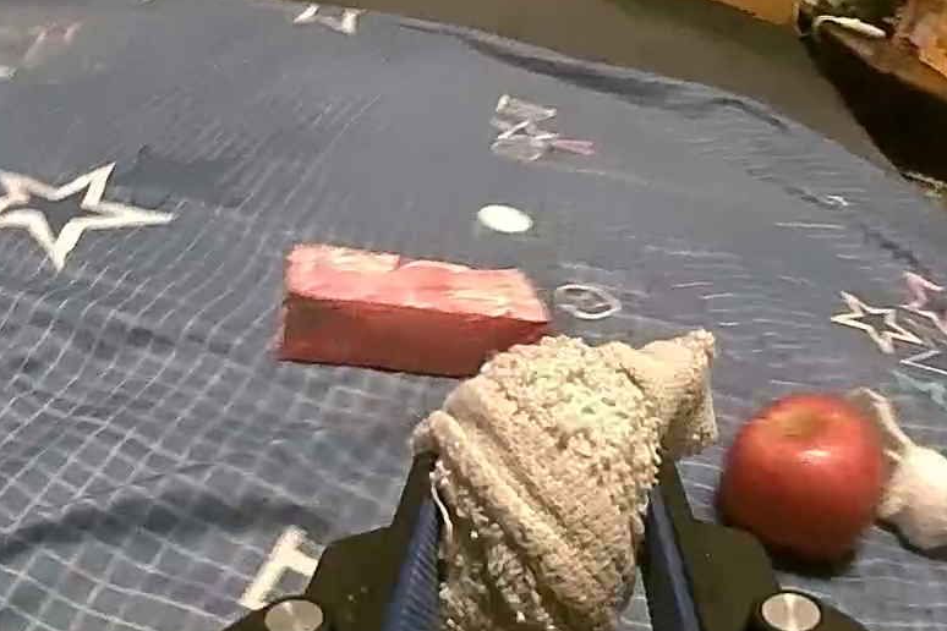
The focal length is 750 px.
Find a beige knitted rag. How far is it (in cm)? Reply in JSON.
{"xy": [557, 492], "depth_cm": 10.2}
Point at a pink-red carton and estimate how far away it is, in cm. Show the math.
Pixel: (410, 311)
Edge pixels: (283, 300), (547, 329)
Apparent size = √((547 - 283)² + (329 - 300)²) = 266 px
Actual size ≈ 13.1 cm
Depth = focal length · actual size / apparent size = 750 · 13.1 / 266 = 36.9 cm
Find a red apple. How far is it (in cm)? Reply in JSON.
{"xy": [802, 473], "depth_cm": 30.6}
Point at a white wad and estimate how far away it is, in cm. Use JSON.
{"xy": [936, 498], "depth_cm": 33.1}
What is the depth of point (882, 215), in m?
0.74
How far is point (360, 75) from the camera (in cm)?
75.4
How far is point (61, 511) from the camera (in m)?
0.23
